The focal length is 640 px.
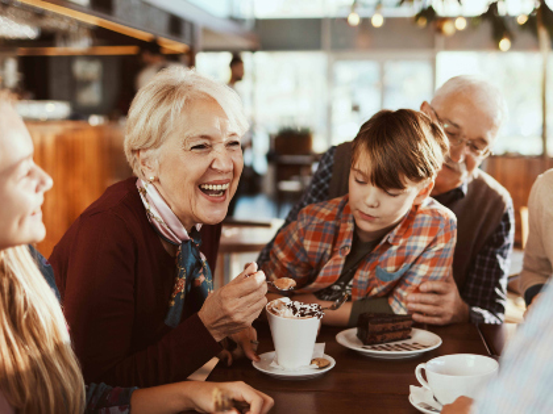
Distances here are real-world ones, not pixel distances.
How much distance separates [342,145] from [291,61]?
10742 mm

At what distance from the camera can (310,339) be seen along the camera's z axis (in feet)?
4.38

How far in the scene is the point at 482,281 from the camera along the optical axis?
2324 mm

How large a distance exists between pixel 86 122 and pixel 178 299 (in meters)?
4.38

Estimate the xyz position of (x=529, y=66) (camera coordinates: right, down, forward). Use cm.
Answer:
(470, -261, 1171)

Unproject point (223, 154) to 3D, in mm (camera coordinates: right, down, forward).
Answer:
(-131, -130, 1572)

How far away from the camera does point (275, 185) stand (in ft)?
36.9

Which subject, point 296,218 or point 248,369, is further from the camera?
point 296,218

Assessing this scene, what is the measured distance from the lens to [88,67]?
10.4m

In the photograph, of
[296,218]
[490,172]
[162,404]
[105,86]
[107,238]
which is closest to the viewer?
[162,404]

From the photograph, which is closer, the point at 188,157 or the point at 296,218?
the point at 188,157

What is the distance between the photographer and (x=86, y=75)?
10.5 metres

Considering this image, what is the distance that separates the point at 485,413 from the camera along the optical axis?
0.62 meters

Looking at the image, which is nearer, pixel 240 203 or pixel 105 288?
pixel 105 288

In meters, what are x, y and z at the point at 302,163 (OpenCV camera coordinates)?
(0.45, -0.76, 11.11)

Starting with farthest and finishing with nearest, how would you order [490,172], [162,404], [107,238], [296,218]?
[490,172], [296,218], [107,238], [162,404]

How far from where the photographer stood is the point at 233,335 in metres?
1.50

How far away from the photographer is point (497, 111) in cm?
242

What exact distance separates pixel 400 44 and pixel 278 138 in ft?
10.7

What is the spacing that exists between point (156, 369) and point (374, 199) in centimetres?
78

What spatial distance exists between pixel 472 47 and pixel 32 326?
38.9 ft

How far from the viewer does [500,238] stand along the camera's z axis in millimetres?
2361

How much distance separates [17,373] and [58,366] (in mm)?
83
